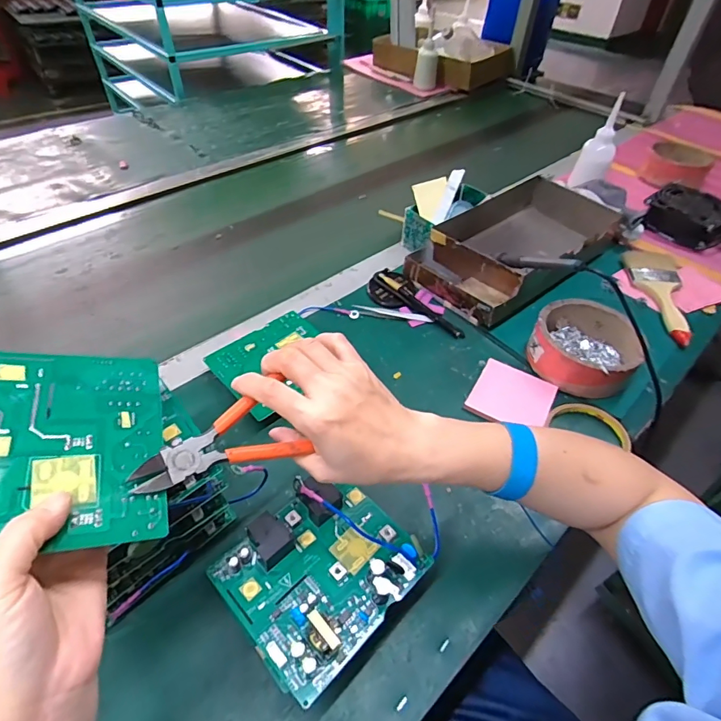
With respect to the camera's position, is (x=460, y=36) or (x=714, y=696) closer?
(x=714, y=696)

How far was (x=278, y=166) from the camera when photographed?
90.3cm

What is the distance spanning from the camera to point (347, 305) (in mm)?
615

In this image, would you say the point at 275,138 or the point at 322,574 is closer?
the point at 322,574

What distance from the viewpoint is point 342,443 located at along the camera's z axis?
0.874 feet

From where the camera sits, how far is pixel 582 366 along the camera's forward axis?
491 mm

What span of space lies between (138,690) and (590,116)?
145.0cm

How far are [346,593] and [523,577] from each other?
0.169 metres

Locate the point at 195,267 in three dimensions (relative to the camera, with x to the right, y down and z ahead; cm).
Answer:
(-25.0, -14.1, 66.9)

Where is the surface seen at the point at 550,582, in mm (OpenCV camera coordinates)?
(435, 508, 1005)

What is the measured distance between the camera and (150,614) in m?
0.349

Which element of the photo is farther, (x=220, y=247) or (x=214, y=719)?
(x=220, y=247)

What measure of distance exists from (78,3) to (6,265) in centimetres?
136.4

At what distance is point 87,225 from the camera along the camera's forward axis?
2.408 feet

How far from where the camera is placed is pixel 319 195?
850 millimetres

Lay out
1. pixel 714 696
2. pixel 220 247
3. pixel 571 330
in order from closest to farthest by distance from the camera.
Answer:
1. pixel 714 696
2. pixel 571 330
3. pixel 220 247

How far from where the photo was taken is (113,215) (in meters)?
0.758

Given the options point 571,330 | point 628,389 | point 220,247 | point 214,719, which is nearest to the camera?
point 214,719

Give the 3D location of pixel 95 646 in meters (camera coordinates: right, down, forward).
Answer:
(-0.126, 0.136, 0.209)

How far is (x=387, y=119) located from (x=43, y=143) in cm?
83.0

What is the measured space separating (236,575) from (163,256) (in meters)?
0.537

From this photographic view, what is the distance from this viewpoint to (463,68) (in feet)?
3.813

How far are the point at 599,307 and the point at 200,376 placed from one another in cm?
49.9
